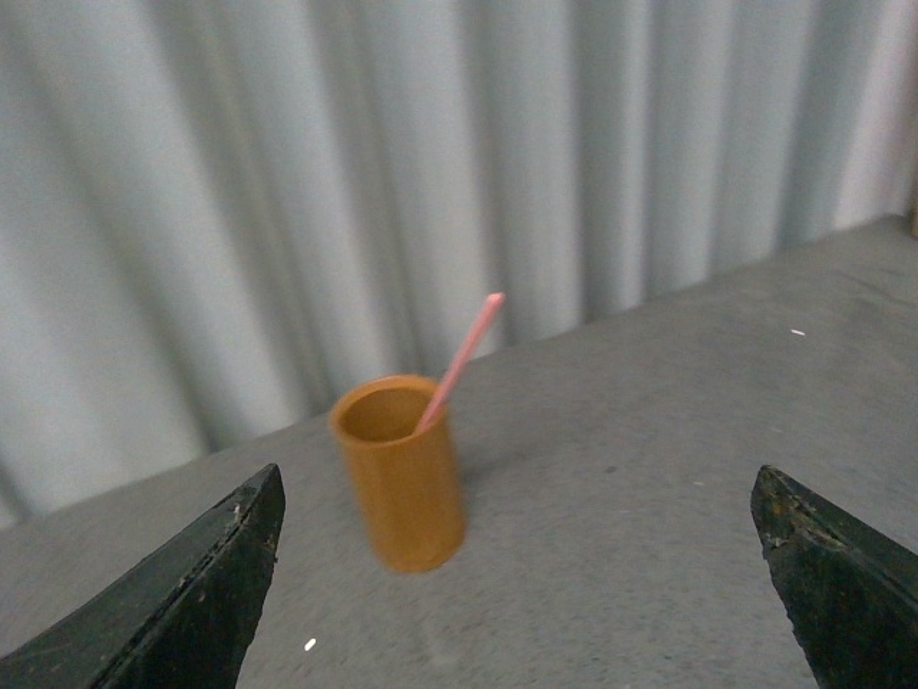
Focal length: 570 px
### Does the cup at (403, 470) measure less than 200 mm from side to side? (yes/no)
yes

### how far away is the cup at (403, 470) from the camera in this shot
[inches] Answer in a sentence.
The cup at (403, 470) is at a depth of 14.9 in.

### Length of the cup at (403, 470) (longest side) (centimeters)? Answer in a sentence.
The longest visible dimension of the cup at (403, 470) is 14.6 cm.

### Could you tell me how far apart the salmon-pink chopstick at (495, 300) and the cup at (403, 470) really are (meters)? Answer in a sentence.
The distance of the salmon-pink chopstick at (495, 300) from the cup at (403, 470) is about 0.128 m.

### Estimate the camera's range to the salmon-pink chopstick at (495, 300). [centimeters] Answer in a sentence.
From where the picture was taken, the salmon-pink chopstick at (495, 300) is about 34.9 cm away.

